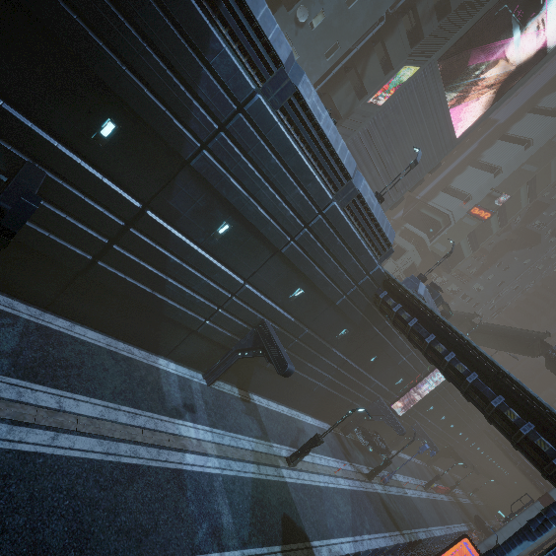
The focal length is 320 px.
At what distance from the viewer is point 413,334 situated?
58.3 feet

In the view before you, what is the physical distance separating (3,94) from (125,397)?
10.9 meters

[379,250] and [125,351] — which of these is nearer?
[125,351]

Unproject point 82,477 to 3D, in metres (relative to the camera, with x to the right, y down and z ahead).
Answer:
(-5.74, 5.86, 9.46)

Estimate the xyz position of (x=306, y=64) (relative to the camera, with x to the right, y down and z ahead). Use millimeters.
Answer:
(2094, -15743, 23008)

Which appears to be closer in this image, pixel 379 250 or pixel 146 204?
pixel 146 204

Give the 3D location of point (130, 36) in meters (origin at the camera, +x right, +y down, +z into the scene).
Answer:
(-4.29, -7.03, 9.19)

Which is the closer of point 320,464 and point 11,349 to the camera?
point 11,349

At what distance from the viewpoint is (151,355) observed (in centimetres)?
1614

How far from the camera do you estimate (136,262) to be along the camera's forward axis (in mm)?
13111

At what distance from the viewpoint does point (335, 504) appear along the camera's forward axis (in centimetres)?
1951

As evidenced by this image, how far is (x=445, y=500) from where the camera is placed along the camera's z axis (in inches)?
1660

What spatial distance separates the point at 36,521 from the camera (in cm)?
795

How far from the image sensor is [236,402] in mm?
19138

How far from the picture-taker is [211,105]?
11.0m

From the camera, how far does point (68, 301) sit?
43.1ft

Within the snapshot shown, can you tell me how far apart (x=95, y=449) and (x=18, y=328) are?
509 centimetres

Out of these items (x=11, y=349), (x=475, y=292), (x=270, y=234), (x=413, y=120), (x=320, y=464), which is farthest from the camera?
(x=475, y=292)

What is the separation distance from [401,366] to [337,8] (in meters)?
28.3

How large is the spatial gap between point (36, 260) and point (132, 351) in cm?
573

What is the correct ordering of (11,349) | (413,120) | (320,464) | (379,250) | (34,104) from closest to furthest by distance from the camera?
(34,104) → (11,349) → (379,250) → (320,464) → (413,120)

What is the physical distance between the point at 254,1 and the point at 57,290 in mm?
12775

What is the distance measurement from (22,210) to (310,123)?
1056cm
